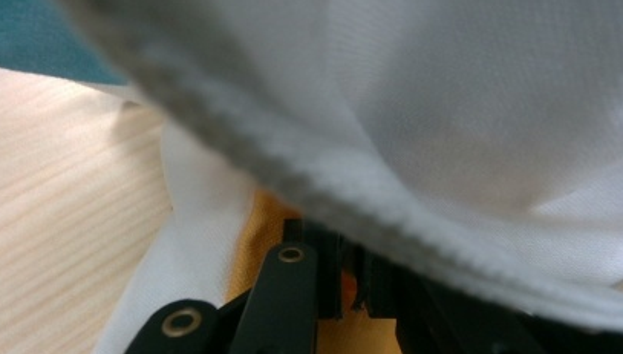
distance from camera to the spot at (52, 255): 154 millimeters
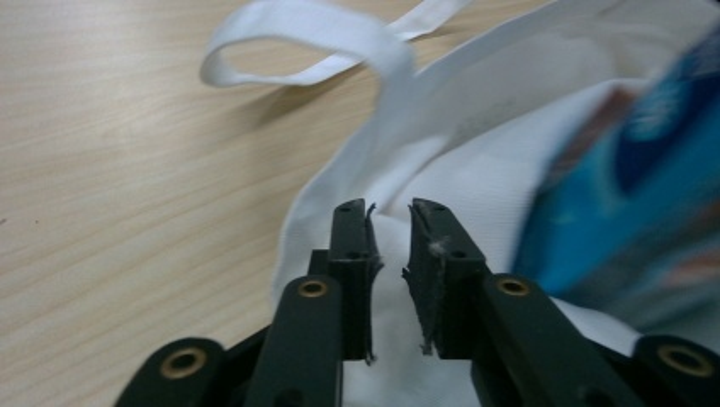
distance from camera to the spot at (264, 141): 209 millimeters
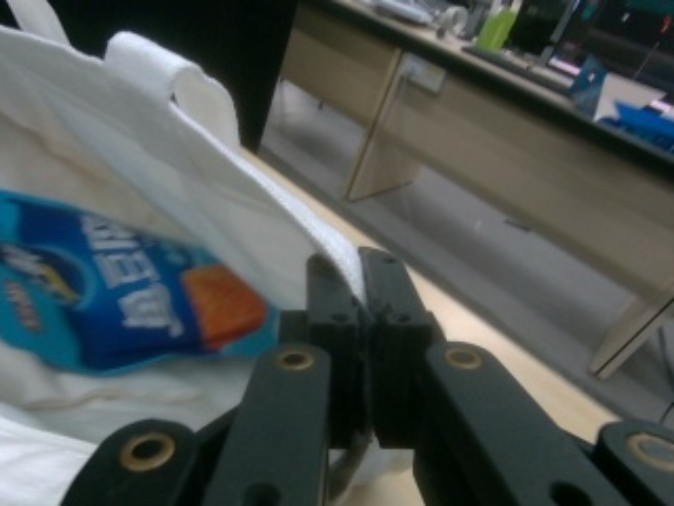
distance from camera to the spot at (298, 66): 2180 millimeters
